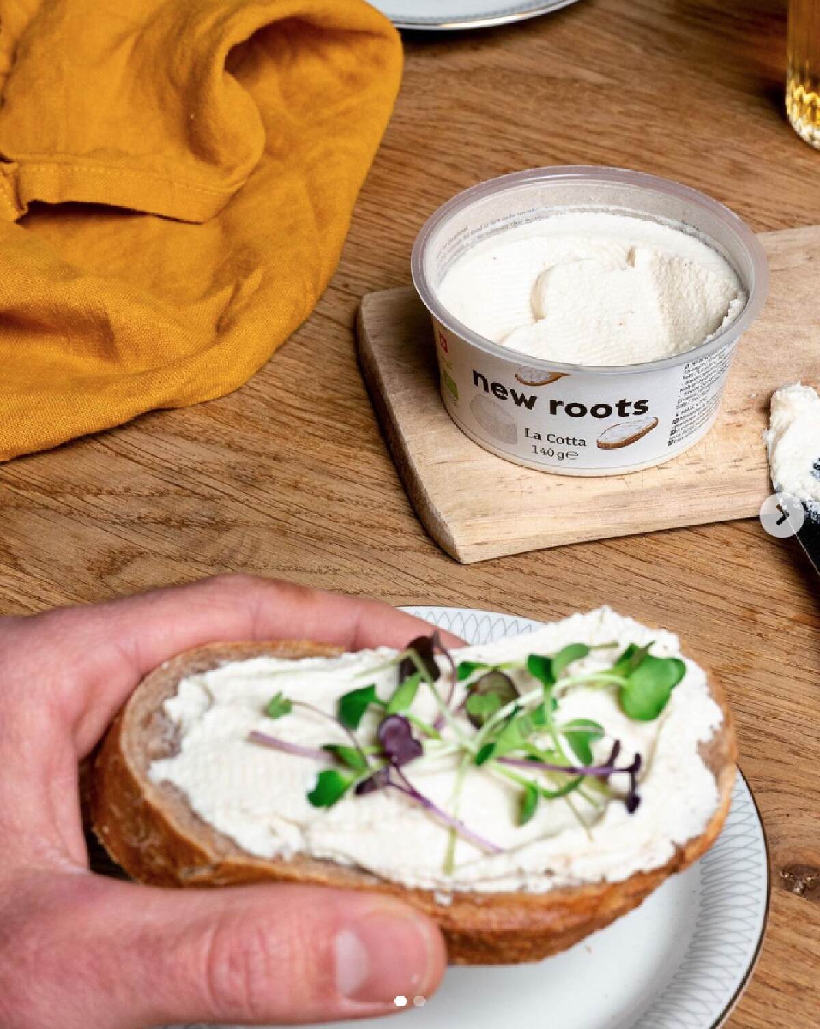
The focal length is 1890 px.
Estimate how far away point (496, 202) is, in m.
0.55
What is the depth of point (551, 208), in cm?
55.8
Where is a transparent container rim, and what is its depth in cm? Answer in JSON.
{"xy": [596, 177], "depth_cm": 55.3}
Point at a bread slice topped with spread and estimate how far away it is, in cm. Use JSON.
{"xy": [431, 778], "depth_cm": 36.2}
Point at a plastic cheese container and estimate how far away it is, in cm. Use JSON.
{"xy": [582, 392], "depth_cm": 48.9}
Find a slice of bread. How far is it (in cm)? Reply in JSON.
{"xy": [215, 858], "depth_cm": 36.4}
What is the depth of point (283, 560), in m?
0.51
